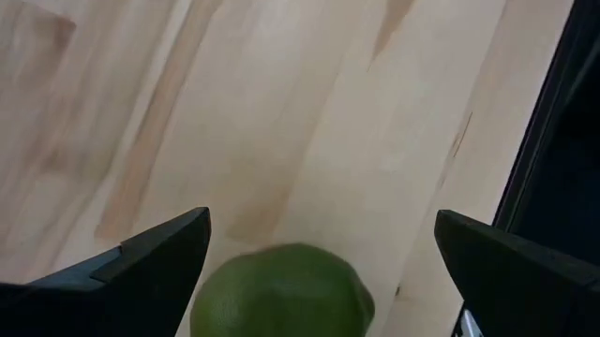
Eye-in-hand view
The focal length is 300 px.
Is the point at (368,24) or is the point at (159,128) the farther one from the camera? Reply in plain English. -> Farther: the point at (368,24)
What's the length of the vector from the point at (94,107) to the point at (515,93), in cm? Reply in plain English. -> I'd say 26.1 centimetres.
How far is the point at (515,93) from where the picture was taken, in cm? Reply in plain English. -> Roughly 21.0 centimetres.
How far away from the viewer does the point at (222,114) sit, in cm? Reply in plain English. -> Estimated at 16.6 centimetres.
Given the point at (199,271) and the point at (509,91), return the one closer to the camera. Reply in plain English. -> Closer: the point at (199,271)
